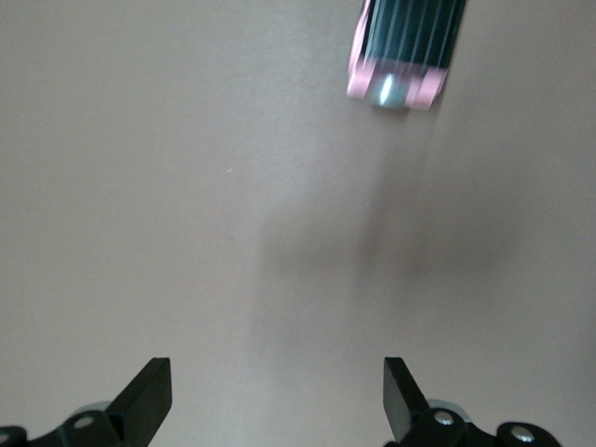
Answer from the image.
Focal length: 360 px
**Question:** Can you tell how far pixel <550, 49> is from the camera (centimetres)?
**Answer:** 20.4 centimetres

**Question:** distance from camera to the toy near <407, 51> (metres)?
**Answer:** 0.165 metres

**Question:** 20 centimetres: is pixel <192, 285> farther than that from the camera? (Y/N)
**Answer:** Y

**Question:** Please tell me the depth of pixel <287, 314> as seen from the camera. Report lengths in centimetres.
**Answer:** 26.3 centimetres

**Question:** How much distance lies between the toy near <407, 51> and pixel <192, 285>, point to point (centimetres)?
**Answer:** 20.7 centimetres

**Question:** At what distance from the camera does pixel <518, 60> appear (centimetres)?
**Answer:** 20.7 centimetres

